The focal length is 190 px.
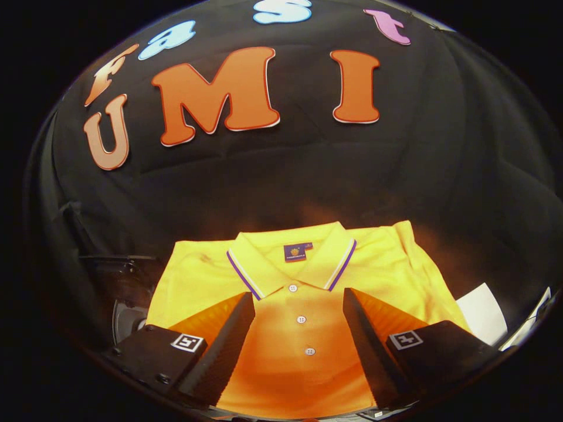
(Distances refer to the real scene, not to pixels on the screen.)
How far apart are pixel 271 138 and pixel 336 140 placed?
0.193 m

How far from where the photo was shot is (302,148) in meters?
0.542

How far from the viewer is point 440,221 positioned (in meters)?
0.672

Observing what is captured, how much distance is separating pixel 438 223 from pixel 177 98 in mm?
1177

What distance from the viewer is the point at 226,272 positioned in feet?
0.801

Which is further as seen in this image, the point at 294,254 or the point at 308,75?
the point at 308,75

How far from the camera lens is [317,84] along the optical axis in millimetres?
421

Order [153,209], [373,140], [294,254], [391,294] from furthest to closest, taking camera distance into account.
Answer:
[153,209] → [373,140] → [294,254] → [391,294]

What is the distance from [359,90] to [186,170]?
1.977 ft

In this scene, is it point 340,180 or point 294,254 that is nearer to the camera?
point 294,254

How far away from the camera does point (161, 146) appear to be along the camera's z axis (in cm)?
49.9

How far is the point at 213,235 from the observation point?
28.63 inches

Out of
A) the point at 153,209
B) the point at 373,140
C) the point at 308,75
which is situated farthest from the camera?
the point at 153,209

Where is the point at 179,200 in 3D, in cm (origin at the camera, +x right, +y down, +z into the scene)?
(-37.3, -4.6, 62.8)

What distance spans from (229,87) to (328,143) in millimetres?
355

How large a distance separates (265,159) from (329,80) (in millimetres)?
343

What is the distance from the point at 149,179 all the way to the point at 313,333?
716mm

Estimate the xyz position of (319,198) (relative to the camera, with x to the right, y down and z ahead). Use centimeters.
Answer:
(12.7, -5.0, 64.1)

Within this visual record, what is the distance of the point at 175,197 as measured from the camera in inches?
24.42

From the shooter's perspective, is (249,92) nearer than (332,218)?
Yes

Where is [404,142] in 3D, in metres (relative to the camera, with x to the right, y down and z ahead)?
(0.402, -0.273, 0.509)

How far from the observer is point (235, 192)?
0.621 metres

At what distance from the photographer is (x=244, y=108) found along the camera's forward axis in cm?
45.9
